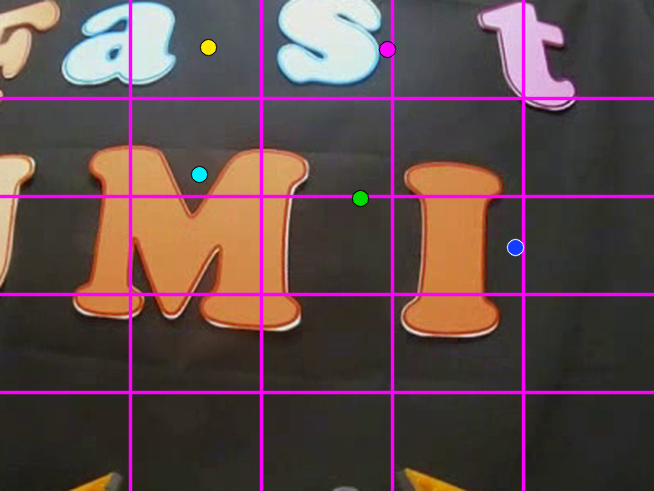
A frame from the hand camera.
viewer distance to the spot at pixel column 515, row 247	90 cm
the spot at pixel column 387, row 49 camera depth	101 cm
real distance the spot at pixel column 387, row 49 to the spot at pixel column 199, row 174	48 cm
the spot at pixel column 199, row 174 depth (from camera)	92 cm
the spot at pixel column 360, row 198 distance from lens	91 cm
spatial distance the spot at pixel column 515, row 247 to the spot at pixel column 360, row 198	29 cm
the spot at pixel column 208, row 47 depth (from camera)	100 cm
